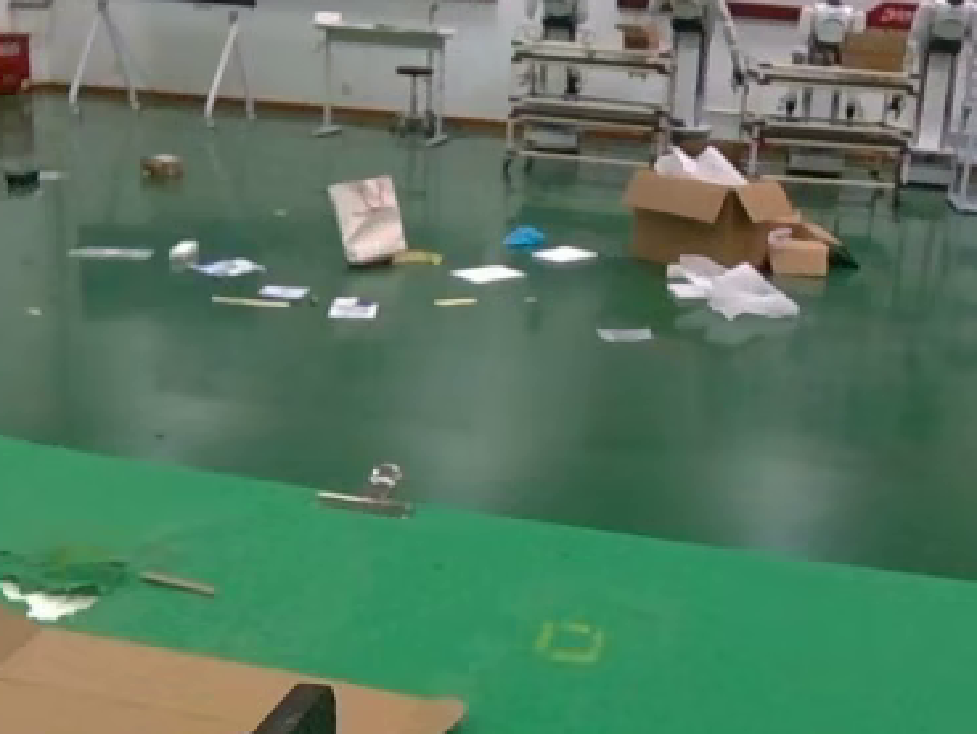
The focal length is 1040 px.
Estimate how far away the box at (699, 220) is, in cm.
431.1
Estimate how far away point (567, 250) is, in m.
4.386
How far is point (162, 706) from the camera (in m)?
0.559
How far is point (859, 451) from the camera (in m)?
2.793
